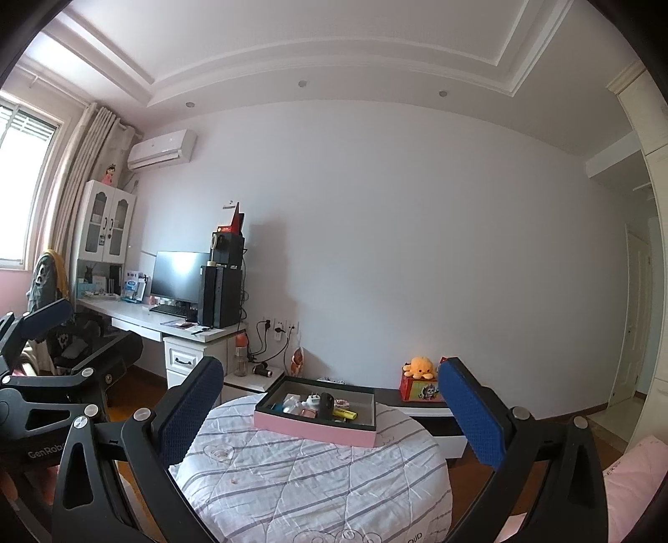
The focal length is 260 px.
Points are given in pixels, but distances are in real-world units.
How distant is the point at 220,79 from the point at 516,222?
2552 millimetres

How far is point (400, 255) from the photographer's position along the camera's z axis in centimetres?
163.5

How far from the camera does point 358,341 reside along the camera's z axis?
1.64 metres

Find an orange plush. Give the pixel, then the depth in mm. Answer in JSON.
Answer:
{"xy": [420, 368], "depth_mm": 1411}

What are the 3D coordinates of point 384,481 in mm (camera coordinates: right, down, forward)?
(101, 353, 360)

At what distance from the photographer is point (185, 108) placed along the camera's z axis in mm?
1724

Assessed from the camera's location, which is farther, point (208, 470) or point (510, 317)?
point (510, 317)

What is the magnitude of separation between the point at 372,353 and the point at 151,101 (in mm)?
2940

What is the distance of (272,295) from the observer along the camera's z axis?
5.643 feet

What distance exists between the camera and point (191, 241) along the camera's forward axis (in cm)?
182.1

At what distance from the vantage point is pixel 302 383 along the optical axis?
0.74 m

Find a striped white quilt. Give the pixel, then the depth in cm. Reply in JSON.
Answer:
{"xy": [313, 480], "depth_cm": 35.8}

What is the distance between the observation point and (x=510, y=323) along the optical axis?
59.89 inches

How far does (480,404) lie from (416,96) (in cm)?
217.8

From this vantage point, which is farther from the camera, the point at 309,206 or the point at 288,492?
the point at 309,206

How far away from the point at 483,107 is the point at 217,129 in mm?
2277

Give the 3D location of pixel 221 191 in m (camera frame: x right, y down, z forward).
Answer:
(-0.846, -0.745, 1.808)

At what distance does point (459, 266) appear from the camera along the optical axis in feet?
5.21

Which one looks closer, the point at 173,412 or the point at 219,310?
the point at 173,412
